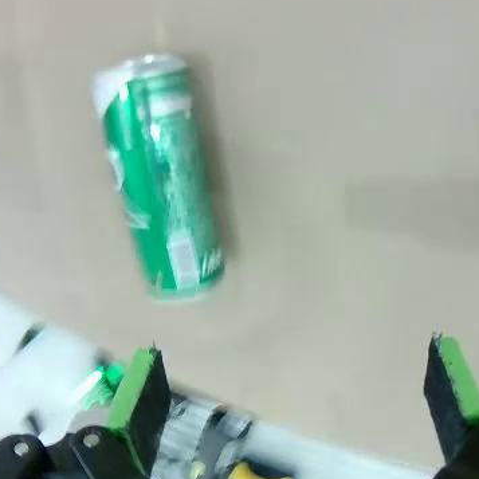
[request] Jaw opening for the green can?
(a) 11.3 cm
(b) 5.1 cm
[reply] b
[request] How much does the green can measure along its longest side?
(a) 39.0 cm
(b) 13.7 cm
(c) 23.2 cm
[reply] b
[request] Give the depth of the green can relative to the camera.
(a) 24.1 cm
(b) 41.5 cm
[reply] a
